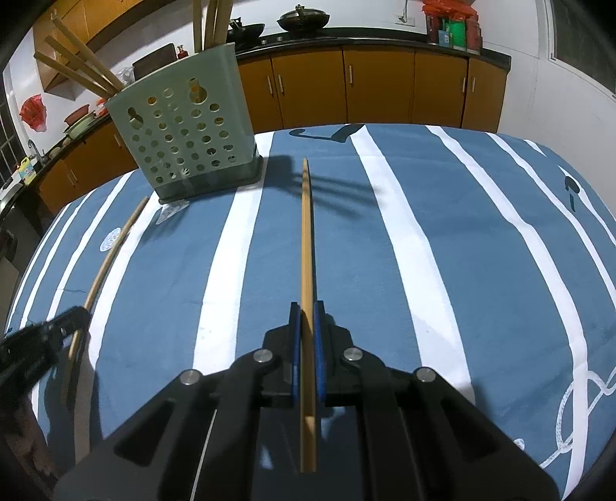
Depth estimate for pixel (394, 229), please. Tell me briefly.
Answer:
Looks like 6.8 in.
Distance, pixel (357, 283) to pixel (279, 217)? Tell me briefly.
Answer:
I'd say 3.5 in.
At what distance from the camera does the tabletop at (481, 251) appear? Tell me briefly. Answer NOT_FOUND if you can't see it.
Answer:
It's 5.8 in away.
